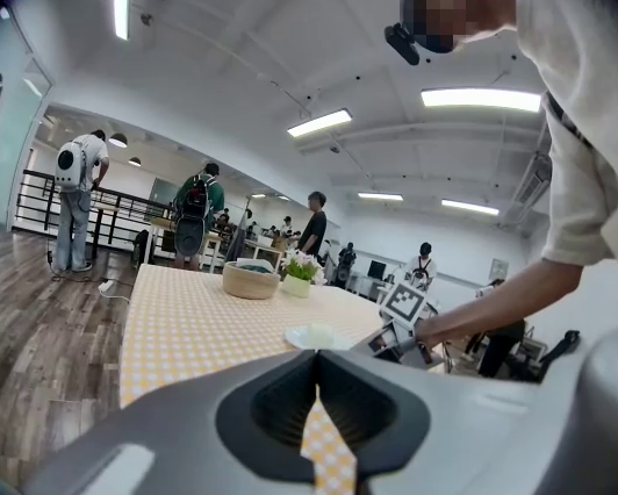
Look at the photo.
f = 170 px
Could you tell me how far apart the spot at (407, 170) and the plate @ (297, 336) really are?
4.37 m
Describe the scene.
A gripper points toward a table with a yellow and white checked tablecloth, holding a woven basket, a flower pot and a white plate. A person in a light shirt leans in from the right with a hand-held device bearing a black and white square marker. Several other people stand around a bright room with white walls and long ceiling lights.
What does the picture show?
It shows a gripper's wide-angle view of a bright indoor workspace where several people are standing near tables.
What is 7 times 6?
7 times 6 is 42.
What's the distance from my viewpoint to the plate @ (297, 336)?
0.38 m
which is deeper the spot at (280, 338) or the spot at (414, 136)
the spot at (414, 136)
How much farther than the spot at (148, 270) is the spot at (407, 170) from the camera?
3.11 m
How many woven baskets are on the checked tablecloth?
Just one.
